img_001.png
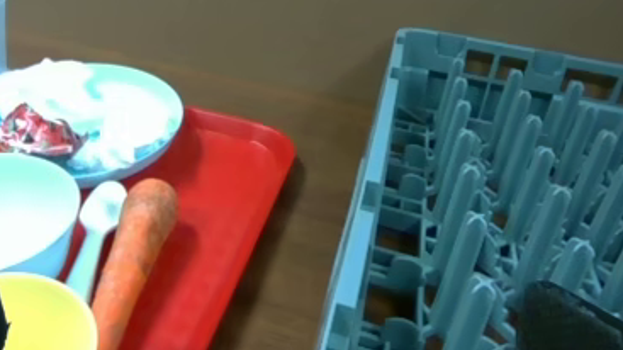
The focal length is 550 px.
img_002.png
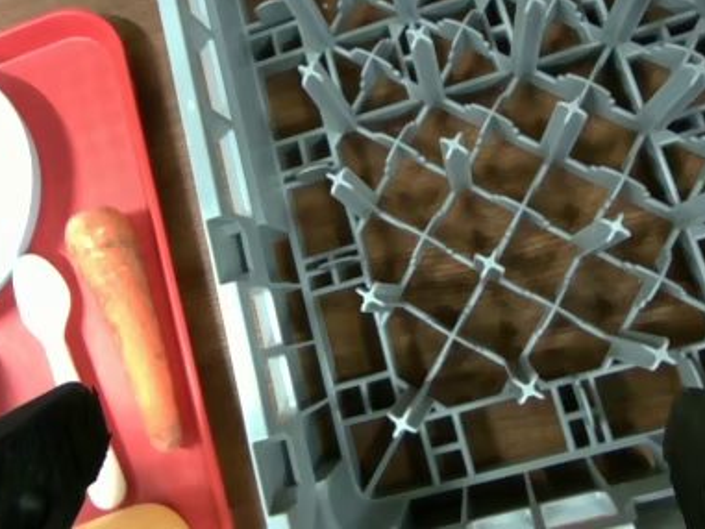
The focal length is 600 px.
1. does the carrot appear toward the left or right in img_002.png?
Left.
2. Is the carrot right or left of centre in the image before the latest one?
Left.
